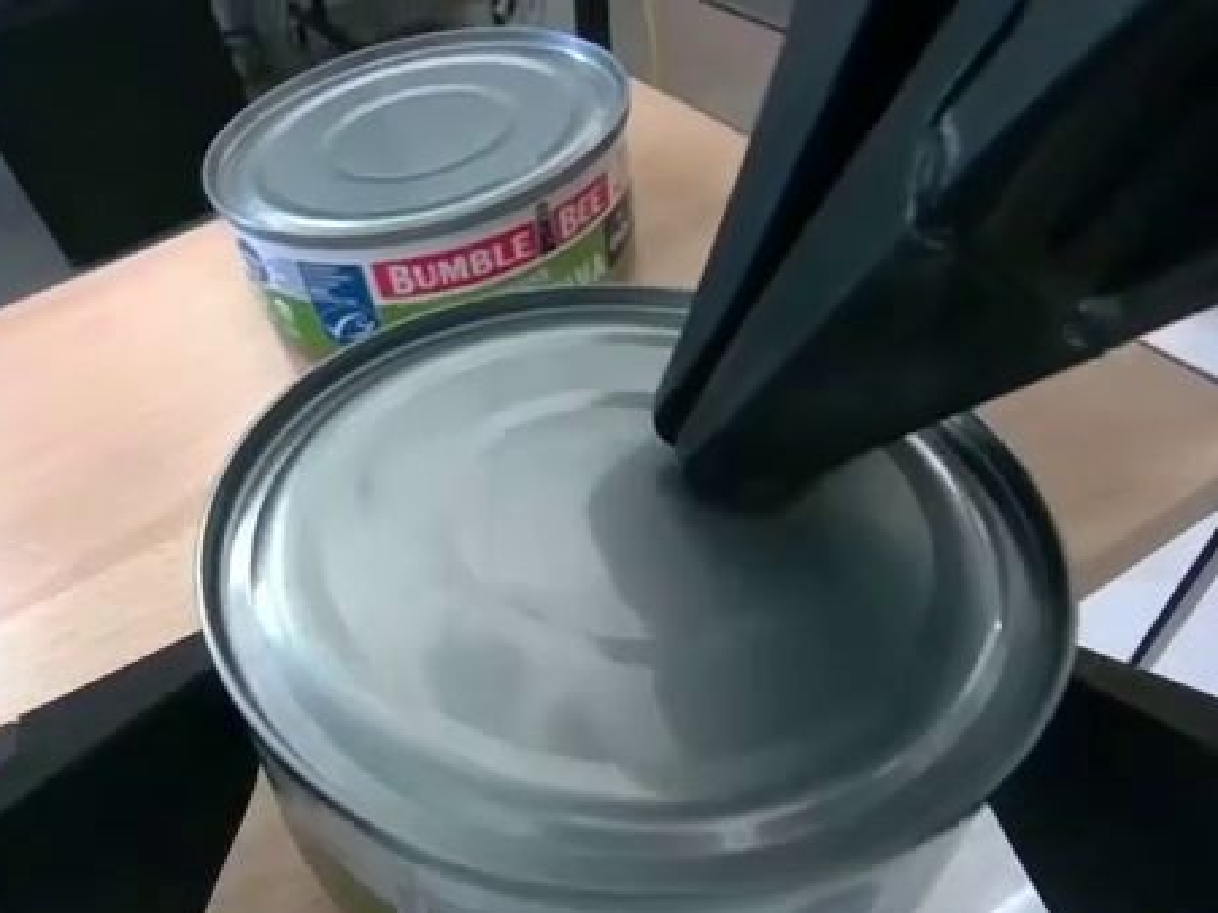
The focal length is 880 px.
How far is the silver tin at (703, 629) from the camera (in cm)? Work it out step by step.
Real span ≈ 8.4 cm
Endpoints: (203, 629), (1073, 629)
Apparent span = 1073 - 203 = 870 px
Distance from the camera = focal length * real span / apparent span = 880 * 8.4 / 870 = 8.5 cm
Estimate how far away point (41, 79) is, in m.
2.073
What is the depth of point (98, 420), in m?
0.184
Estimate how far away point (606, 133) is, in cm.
16.2
